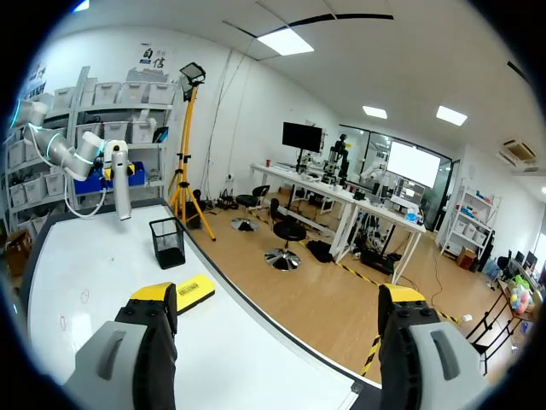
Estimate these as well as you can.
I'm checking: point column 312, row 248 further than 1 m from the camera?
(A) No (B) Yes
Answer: B
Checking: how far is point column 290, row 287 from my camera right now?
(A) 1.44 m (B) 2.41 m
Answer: A
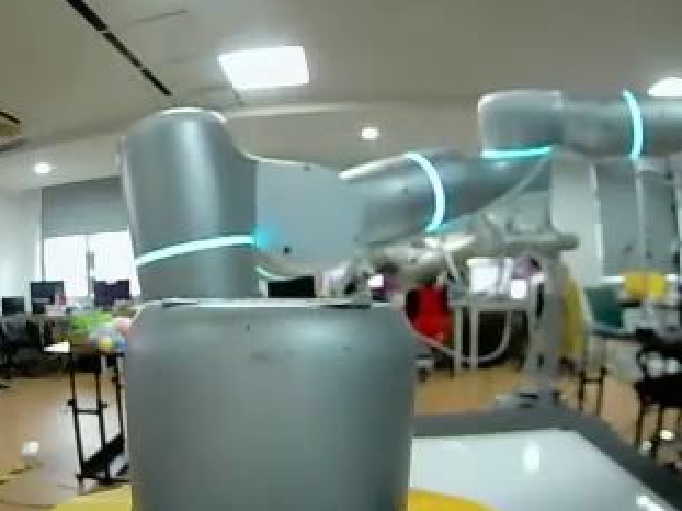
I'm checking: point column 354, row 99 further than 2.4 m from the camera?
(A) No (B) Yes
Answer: B
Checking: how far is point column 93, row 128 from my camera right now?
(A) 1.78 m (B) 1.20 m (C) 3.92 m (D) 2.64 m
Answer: C
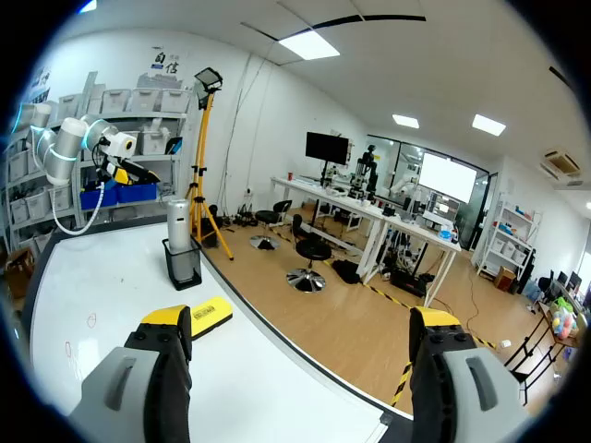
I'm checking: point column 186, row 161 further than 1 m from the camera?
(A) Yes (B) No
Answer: A
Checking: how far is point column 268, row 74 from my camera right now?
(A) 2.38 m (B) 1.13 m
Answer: A
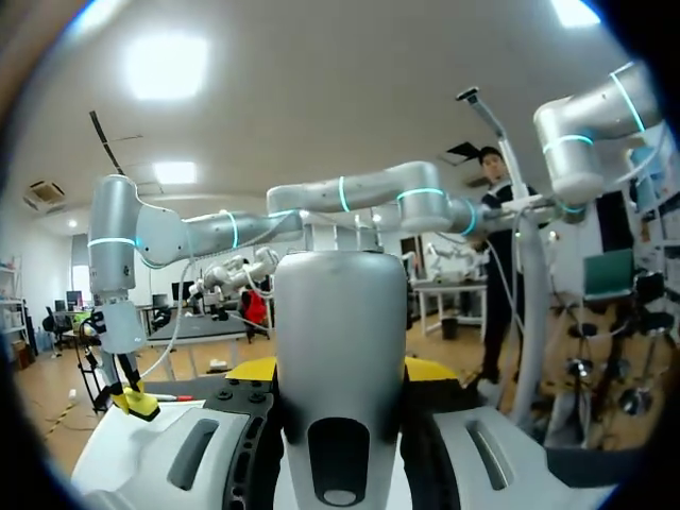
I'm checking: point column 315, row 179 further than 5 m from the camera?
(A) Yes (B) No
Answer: B
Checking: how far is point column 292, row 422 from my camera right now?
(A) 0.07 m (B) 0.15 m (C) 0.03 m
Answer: A
